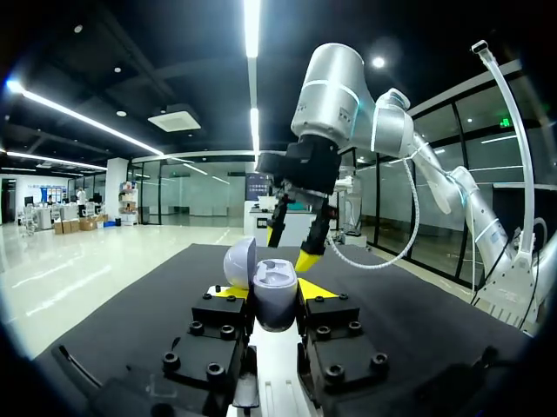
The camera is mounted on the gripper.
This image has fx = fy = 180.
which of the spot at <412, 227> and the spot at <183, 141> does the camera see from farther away spot at <183, 141>
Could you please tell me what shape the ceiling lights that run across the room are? Long, straight strips
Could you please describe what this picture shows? A black gripper in the foreground holds a small pale, rounded case with its lid open, while a white robot arm reaches over a dark work surface in a bright room with glass walls.
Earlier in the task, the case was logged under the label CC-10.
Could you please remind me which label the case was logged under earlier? CC-10
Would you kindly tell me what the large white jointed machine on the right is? It is a robot arm.
